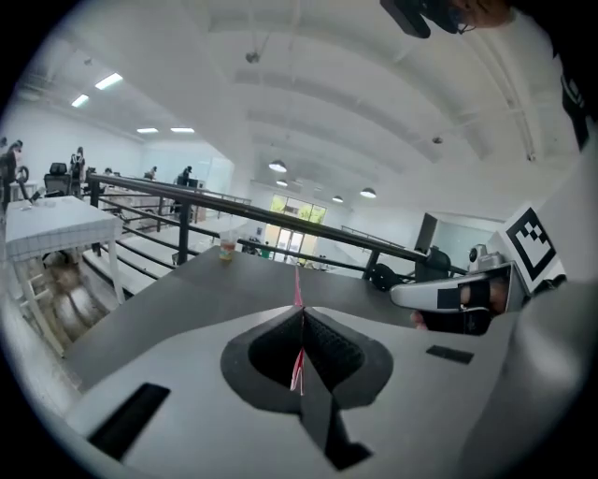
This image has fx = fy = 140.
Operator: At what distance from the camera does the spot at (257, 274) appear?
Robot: 0.60m.
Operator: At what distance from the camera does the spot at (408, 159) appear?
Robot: 3.47m.
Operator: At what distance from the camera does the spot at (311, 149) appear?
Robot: 4.71m.
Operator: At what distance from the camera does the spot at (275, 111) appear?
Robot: 3.16m.
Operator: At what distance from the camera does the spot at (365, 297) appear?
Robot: 0.67m.
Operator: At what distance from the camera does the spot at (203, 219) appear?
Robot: 3.74m.
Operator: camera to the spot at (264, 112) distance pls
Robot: 3.24m.
